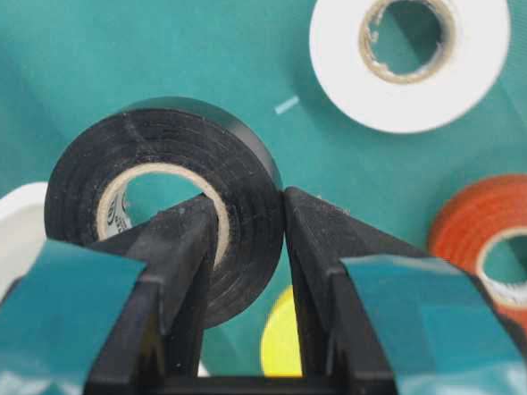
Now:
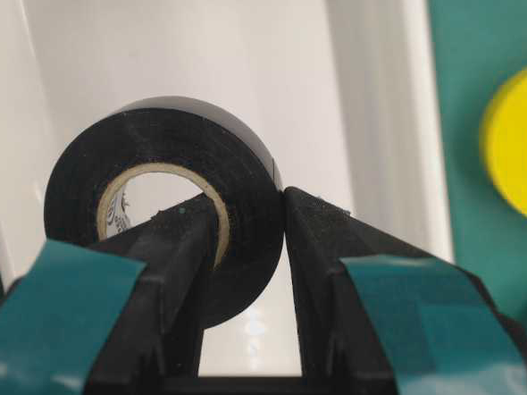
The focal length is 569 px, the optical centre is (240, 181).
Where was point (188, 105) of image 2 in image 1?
moved
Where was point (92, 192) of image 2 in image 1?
moved
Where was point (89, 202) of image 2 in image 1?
moved
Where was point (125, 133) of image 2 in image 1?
moved
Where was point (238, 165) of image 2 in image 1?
moved
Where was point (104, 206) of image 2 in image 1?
moved
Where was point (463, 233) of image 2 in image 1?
out of view
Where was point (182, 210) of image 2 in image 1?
on the gripper
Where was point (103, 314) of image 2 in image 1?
on the gripper
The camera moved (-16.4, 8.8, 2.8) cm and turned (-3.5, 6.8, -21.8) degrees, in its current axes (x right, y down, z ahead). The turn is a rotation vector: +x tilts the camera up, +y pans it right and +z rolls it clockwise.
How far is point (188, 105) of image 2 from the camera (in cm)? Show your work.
In image 1: it moved, so can't triangulate
Estimated depth: about 15.4 cm
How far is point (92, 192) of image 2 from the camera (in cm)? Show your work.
In image 1: it moved, so can't triangulate
Estimated depth: about 15.5 cm
